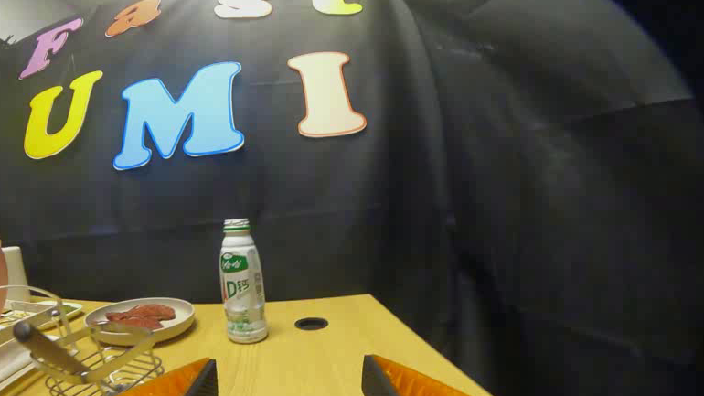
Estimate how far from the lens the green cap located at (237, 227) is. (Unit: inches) It's about 15 inches away.
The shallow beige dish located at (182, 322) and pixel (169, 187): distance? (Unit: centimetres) Around 37 centimetres.
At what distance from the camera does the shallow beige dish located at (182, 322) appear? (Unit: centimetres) Somewhere near 35 centimetres.
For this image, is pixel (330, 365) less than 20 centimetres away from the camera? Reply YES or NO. NO
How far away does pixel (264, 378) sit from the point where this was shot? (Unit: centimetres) Somewhere near 25 centimetres.
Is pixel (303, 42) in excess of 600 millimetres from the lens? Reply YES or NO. YES
